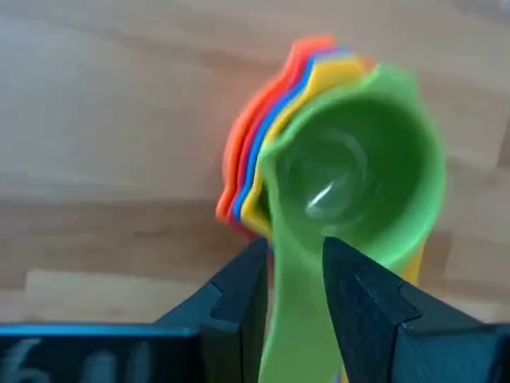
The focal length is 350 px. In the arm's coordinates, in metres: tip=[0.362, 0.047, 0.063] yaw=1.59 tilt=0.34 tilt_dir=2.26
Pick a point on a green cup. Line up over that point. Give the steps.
Green cup: at (352, 164)
Going straight down, the gripper lands at: (249, 212)
Error right in the image ≈ 0.040 m
Error up in the image ≈ 0.026 m
Image right, in the arm's axes = (cos(yaw), sin(yaw)) = (cos(1.59), sin(1.59)) = (-0.019, 1.000)
Image up, in the arm's axes = (-sin(yaw), cos(yaw)) = (-1.000, -0.019)
Move = error right * image right + error up * image up = 0.040 * (-0.019, 1.000) + 0.026 * (-1.000, -0.019) = (-0.027, 0.040) m
Goal = tip + move = (0.362, 0.047) + (-0.027, 0.040) = (0.335, 0.087) m
Length of the move = sqrt((-0.027)^2 + 0.040^2) = 0.048 m
Lined up to begin with (within 0.02 m)? 0.048 >= 0.02, so no
